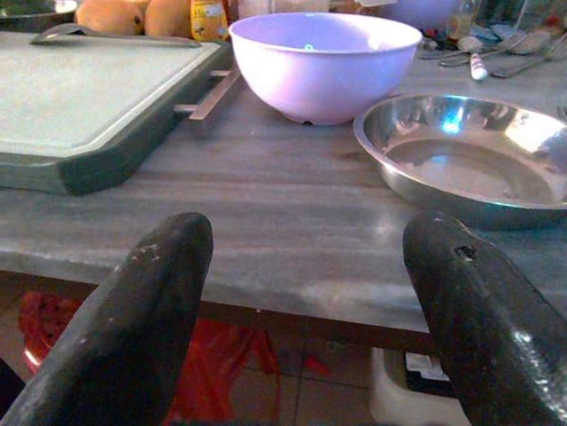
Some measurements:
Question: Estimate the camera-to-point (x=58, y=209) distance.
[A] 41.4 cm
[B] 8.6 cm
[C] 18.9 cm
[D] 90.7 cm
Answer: C

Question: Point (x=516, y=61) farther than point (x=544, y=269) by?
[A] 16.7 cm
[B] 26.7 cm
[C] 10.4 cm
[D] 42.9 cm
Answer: B

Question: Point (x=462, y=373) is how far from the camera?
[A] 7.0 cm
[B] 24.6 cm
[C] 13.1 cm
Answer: A

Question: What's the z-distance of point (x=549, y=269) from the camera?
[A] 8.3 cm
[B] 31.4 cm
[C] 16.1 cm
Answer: C

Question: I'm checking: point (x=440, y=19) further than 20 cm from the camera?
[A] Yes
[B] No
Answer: A

